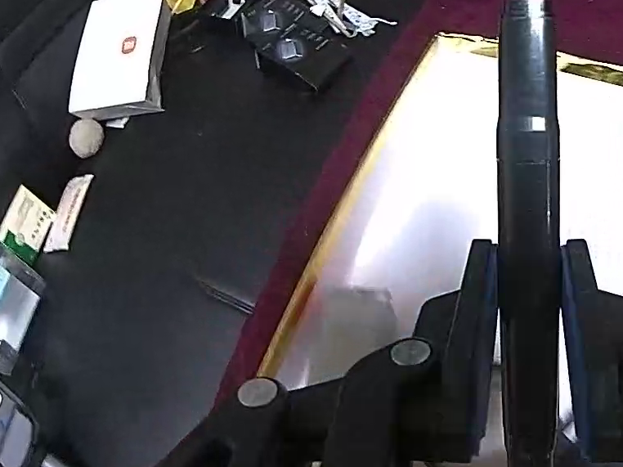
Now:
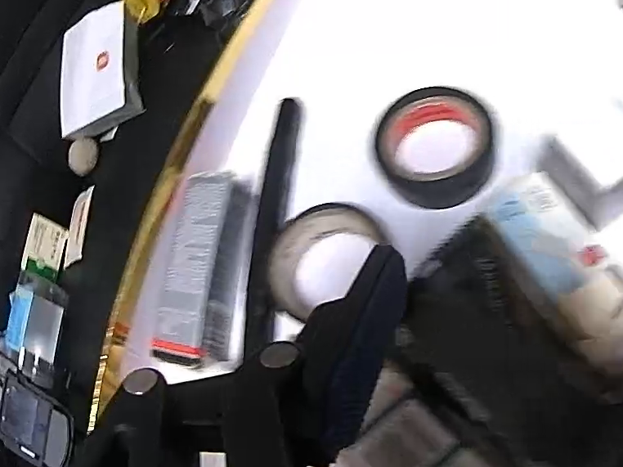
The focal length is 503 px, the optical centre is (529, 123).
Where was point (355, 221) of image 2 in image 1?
hidden
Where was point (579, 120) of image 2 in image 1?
out of view
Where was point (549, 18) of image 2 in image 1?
out of view
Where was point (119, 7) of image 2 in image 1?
out of view
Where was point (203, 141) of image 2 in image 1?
[336, 246]
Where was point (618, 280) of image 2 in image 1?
out of view
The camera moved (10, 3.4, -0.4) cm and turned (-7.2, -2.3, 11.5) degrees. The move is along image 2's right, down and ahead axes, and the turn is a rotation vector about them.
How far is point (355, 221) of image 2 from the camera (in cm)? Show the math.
Match in image 1: hidden, so can't triangulate
Depth by eye ≈ 20.5 cm
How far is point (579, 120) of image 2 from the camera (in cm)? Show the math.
Match in image 1: out of view, so can't triangulate
Depth by eye ≈ 20.0 cm
